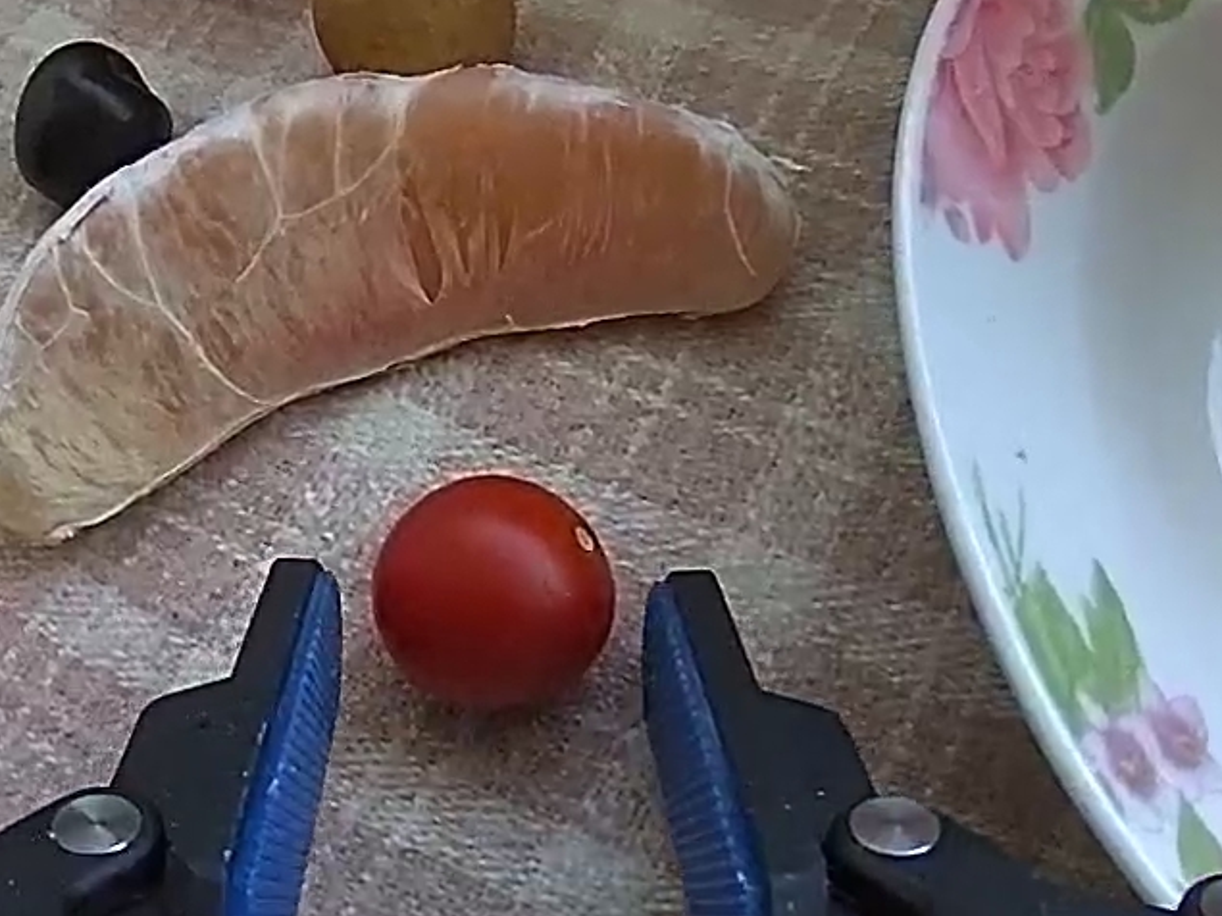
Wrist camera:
Hooking the peeled citrus segment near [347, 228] and towing it leftward across the picture would take it which way, toward the centre or away from the centre?
(A) away from the centre
(B) toward the centre
Answer:
A
Which of the red cherry tomato near [495, 593] or the peeled citrus segment has the larger y coordinate if y increases upward in the image?
(A) the peeled citrus segment
(B) the red cherry tomato
Answer:
A
Which thirds line would the peeled citrus segment have to cross the centre of the frame to reach: left or right?
(A) right
(B) left
Answer:
A
Is less or more of the floral plate near [1192, 245] found on the photo's right half than on its left half?
(A) more
(B) less
Answer:
A
